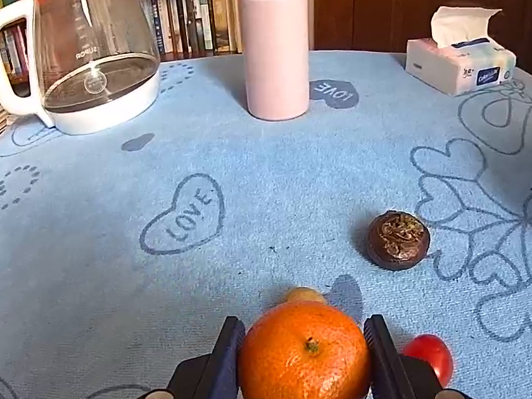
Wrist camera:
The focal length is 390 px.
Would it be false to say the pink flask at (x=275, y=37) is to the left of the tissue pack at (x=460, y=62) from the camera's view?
no
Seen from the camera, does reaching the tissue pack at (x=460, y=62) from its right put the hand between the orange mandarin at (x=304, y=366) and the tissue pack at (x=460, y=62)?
no
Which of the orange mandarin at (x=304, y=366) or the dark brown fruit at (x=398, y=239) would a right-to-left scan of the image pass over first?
the dark brown fruit
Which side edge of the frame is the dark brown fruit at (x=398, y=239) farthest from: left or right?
left
